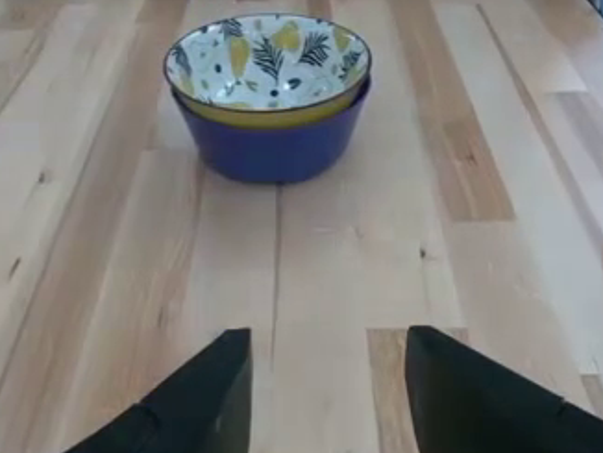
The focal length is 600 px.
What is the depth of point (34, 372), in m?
0.27
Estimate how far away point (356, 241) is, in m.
0.32
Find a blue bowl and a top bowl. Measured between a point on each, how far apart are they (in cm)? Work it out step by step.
Blue bowl: pixel (285, 154), depth: about 33.4 cm
Top bowl: pixel (265, 71), depth: about 40.1 cm
Gap across the image: about 6.8 cm
Depth gap = 40.1 - 33.4 = 6.7 cm
Total distance = sqrt(gap across the image^2 + depth gap^2) = sqrt(6.8^2 + 6.7^2) = 9.5 cm
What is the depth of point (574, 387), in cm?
25.4
